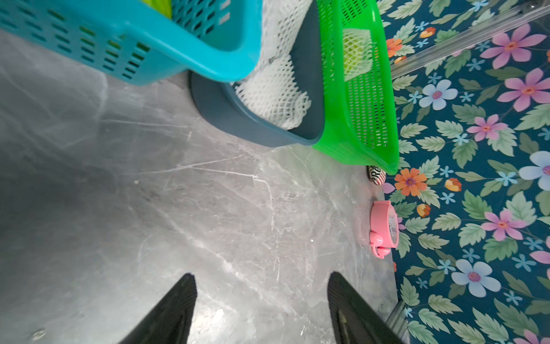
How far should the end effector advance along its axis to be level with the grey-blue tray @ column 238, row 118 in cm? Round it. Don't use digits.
eleven centimetres
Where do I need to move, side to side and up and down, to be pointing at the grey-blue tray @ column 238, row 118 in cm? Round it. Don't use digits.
two centimetres left, five centimetres up
